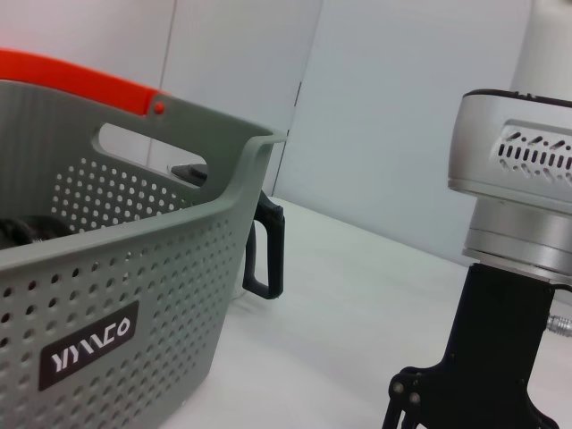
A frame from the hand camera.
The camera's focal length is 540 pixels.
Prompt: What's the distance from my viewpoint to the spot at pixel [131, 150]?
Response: Approximately 0.634 metres.

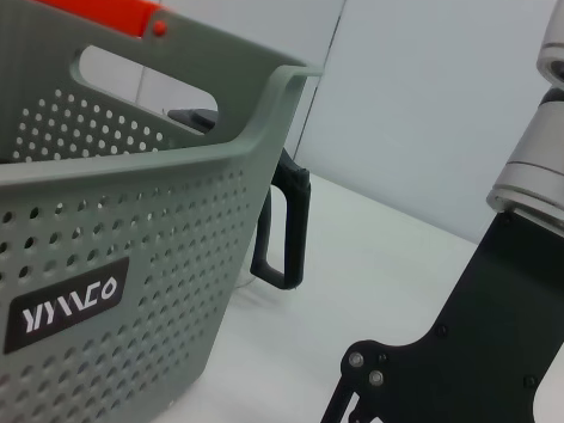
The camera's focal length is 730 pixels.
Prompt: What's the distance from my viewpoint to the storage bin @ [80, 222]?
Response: Approximately 0.243 metres.

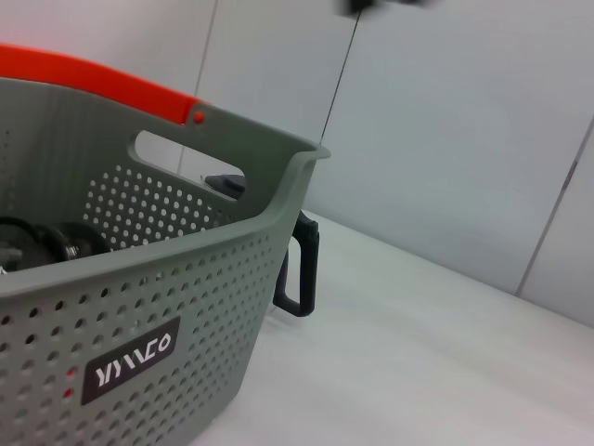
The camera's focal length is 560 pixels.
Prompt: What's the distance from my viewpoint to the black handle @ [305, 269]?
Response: Approximately 0.528 metres.

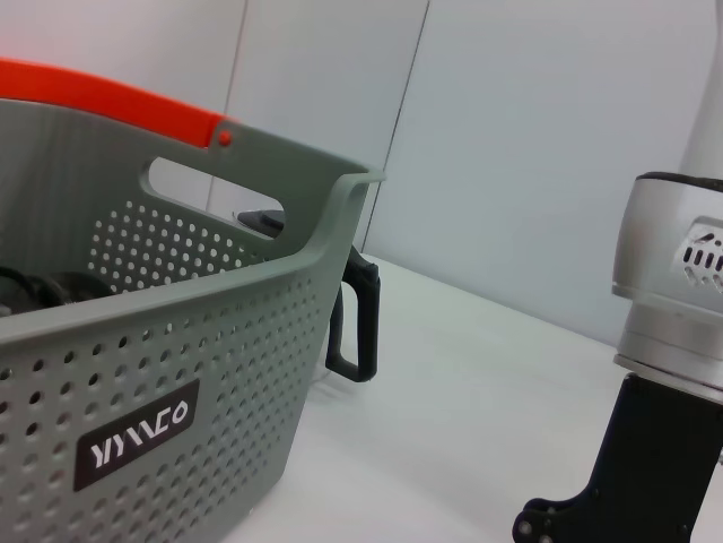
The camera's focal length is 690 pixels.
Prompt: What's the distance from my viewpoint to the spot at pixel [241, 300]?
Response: Approximately 0.270 metres.

